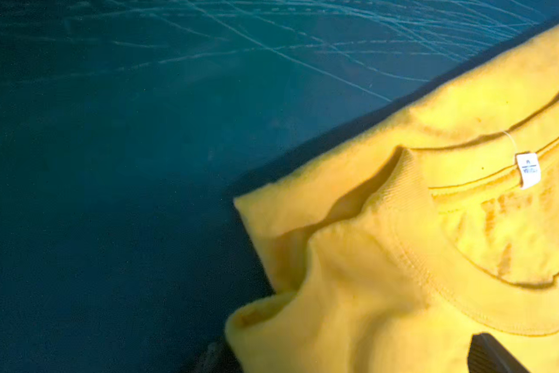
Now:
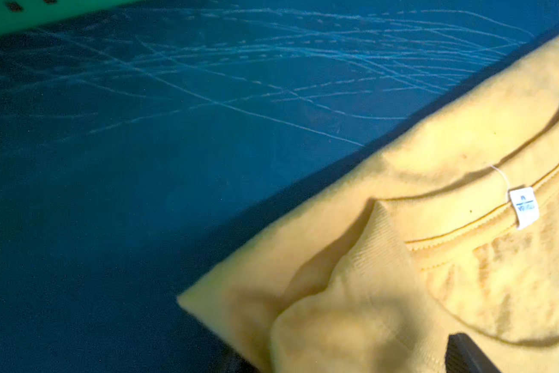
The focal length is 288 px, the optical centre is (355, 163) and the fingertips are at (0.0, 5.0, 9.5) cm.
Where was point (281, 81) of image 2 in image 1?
[323, 34]
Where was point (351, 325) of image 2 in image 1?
[377, 249]
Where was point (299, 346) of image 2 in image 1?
[330, 260]
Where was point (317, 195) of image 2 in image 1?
[354, 138]
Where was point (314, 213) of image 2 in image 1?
[351, 153]
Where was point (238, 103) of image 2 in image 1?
[286, 50]
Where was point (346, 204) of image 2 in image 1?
[378, 148]
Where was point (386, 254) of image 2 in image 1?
[411, 194]
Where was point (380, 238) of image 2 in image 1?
[406, 179]
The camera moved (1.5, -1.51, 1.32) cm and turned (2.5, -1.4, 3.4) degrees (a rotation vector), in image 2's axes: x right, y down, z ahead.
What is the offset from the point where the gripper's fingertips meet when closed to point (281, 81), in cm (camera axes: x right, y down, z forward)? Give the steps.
Match in image 1: (323, 34)
Lens distortion: small
Corrected for the turn = (323, 34) rotated by (-2.5, 1.4, -3.4) degrees = (324, 51)
Shift in x = 324 - 281 = 43 px
Pixels from centre = 324 - 355 = -31 px
Depth = (focal length * move right - pixels from centre * move ahead) / shift = (288 * 1.5 - (-31) * 1.32) / 43 = (432 - (-40.92)) / 43 = 472.92 / 43 = 11.0 cm
Right of the camera ≈ -2.8 cm
Down from the camera ≈ -2.9 cm
From the fingertips = (right, down, depth) - fingertips = (-2.8, -2.9, 11.0) - (0.0, 5.0, 9.5) = (-2.8, -7.9, 1.5) cm
Between the fingers? no
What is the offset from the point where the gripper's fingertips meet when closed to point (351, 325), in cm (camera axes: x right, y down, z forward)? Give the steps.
Match in image 1: (377, 249)
Lens distortion: small
Corrected for the turn = (377, 249) rotated by (-2.5, 1.4, -3.4) degrees = (390, 261)
Shift in y = 261 - 325 = -64 px
Pixels from centre = 261 - 163 = 98 px
Depth = (focal length * move down - pixels from centre * move ahead) / shift = (288 * (-1.51) - 98 * 1.32) / (-64) = (-434.88 - 129.36) / (-64) = -564.24 / (-64) = 8.8 cm
Right of the camera ≈ -0.1 cm
Down from the camera ≈ 4.6 cm
From the fingertips = (right, down, depth) - fingertips = (-0.1, 4.6, 8.8) - (0.0, 5.0, 9.5) = (-0.1, -0.4, -0.7) cm
Between the fingers? yes
